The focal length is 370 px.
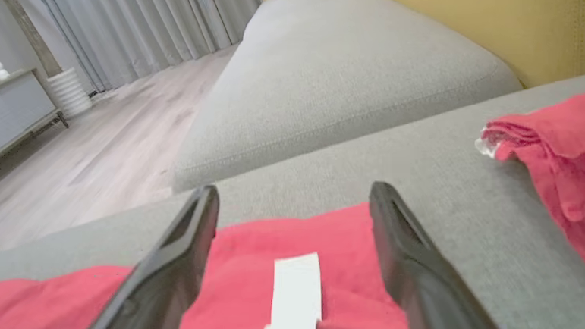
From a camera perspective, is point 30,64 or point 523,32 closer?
point 523,32

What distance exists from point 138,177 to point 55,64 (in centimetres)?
218.0

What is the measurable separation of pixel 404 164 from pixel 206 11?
3.550m

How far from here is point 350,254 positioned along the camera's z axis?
216 millimetres

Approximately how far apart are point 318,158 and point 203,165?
0.249 meters

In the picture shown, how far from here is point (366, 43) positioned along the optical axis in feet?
2.342

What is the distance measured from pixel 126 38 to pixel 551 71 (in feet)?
12.402

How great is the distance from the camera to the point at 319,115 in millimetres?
552

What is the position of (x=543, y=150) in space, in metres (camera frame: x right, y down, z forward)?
(0.132, -0.007, 0.195)

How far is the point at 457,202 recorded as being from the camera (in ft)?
0.807

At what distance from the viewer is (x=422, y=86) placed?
1.731 feet

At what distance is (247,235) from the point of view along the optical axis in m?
0.254

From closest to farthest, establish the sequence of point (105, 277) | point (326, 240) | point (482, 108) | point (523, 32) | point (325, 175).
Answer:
point (326, 240) → point (105, 277) → point (325, 175) → point (482, 108) → point (523, 32)

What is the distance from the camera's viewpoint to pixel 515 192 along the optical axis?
239 millimetres

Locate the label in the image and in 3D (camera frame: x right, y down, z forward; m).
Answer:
[294, 294], at (0.001, 0.064, 0.184)

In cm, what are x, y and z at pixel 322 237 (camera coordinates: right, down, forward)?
(1.9, 4.6, 23.4)

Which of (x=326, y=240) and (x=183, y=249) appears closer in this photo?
(x=183, y=249)

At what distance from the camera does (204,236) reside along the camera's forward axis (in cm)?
9.2
